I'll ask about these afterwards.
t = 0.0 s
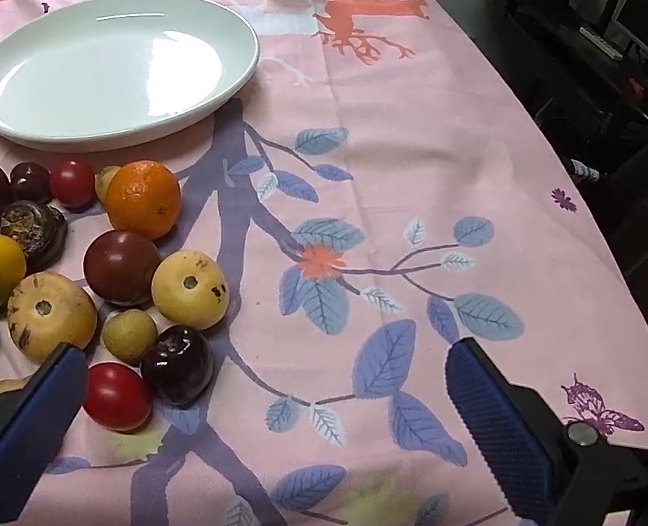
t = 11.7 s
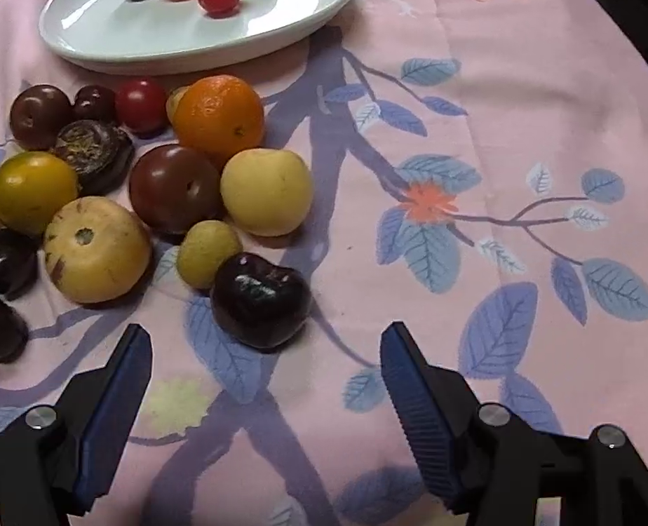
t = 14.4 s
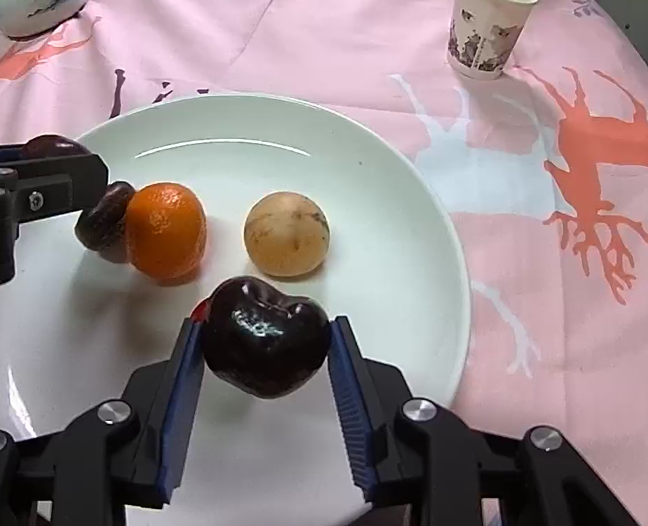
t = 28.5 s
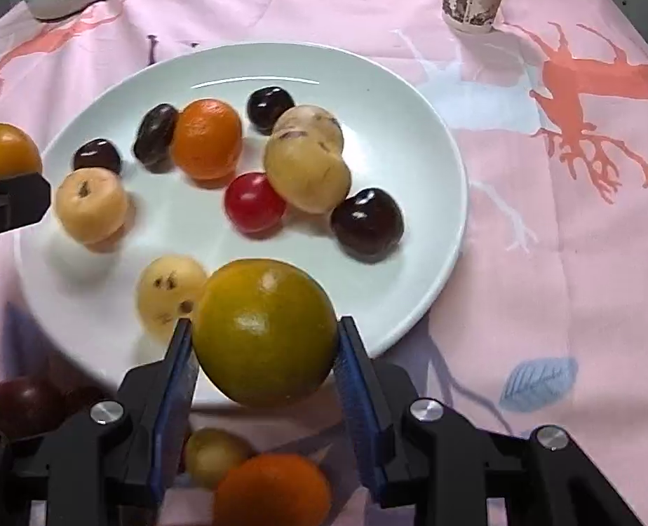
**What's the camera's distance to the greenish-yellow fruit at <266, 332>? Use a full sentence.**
The estimated depth of the greenish-yellow fruit at <266, 332> from the camera is 10.0 cm.

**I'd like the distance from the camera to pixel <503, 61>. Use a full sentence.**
In this image, the depth of pixel <503, 61> is roughly 31.4 cm.

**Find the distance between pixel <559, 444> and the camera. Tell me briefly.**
Along the camera's viewing axis, pixel <559, 444> is 6.8 cm out.

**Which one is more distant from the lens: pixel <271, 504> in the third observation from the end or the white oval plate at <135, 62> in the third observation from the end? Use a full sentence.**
For pixel <271, 504> in the third observation from the end versus the white oval plate at <135, 62> in the third observation from the end, the deeper object is the white oval plate at <135, 62> in the third observation from the end.

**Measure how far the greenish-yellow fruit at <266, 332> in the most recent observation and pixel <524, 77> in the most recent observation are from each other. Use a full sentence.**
The Euclidean distance from the greenish-yellow fruit at <266, 332> in the most recent observation to pixel <524, 77> in the most recent observation measures 31.1 cm.

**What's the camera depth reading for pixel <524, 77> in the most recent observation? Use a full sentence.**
The camera is separated from pixel <524, 77> in the most recent observation by 29.9 cm.

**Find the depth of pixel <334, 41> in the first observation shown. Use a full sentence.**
Measured from the camera, pixel <334, 41> in the first observation shown is 40.6 cm away.

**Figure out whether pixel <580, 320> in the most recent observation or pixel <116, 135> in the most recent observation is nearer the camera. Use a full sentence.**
Between pixel <116, 135> in the most recent observation and pixel <580, 320> in the most recent observation, the one more in the foreground is pixel <580, 320> in the most recent observation.

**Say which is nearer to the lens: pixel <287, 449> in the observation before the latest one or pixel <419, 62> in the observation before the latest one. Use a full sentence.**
Pixel <287, 449> in the observation before the latest one and pixel <419, 62> in the observation before the latest one differ in depth, and the closer of them is pixel <287, 449> in the observation before the latest one.

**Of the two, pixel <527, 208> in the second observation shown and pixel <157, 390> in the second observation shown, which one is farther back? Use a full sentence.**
As for pixel <527, 208> in the second observation shown and pixel <157, 390> in the second observation shown, the farther away is pixel <527, 208> in the second observation shown.

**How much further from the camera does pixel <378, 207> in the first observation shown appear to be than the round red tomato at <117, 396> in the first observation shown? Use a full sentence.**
The depth of pixel <378, 207> in the first observation shown minus the depth of the round red tomato at <117, 396> in the first observation shown comes out to 11.9 cm.

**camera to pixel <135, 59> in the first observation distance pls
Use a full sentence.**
The z-distance from the camera to pixel <135, 59> in the first observation is 33.5 cm.

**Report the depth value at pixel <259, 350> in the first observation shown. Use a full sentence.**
The camera sees pixel <259, 350> in the first observation shown at a depth of 21.3 cm.

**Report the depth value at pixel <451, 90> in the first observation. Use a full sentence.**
The range from the camera to pixel <451, 90> in the first observation is 37.6 cm.

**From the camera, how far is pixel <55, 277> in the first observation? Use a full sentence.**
In camera coordinates, pixel <55, 277> in the first observation has a depth of 18.0 cm.

